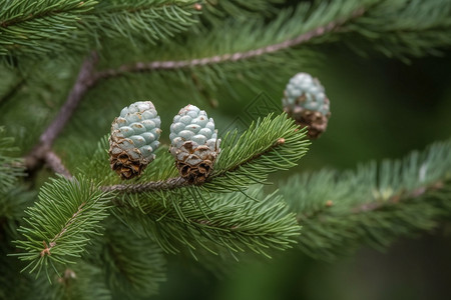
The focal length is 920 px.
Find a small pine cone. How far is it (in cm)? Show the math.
Pixel: (193, 144)
Opposite edges: (189, 104), (197, 183)
Size in pixels = √((197 − 189)² + (183 − 104)²) = 79 px
Actual size ≈ 4.4 cm
Depth = focal length × actual size / size in pixels = 920 × 4.4 / 79 = 51.2 cm
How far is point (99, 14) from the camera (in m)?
0.590
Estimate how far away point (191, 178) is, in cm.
51.2
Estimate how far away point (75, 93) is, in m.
0.716
